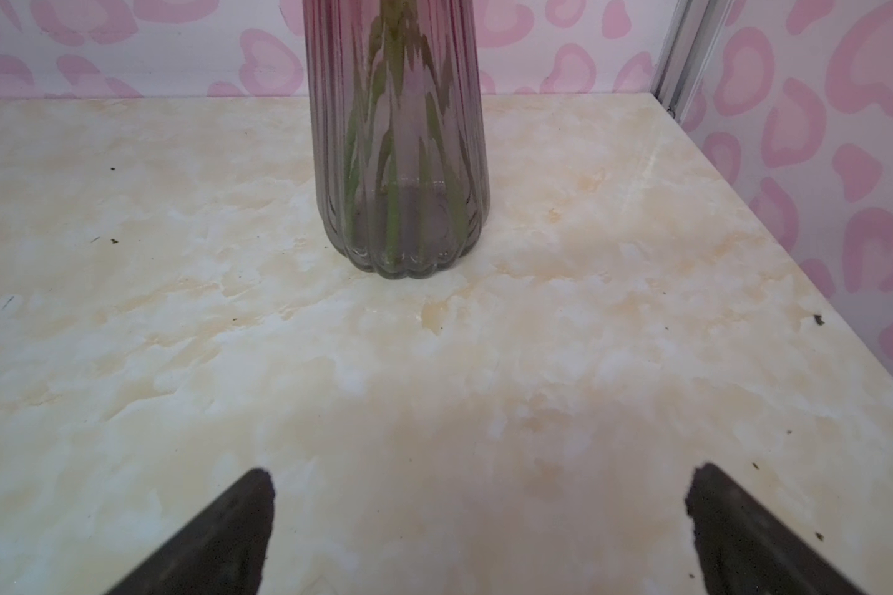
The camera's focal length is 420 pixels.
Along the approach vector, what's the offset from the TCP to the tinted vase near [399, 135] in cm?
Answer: 13.3 cm
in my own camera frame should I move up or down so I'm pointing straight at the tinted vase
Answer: up
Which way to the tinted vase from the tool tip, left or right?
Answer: left
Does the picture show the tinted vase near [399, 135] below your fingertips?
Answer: no
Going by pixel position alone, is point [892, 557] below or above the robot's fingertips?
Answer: below
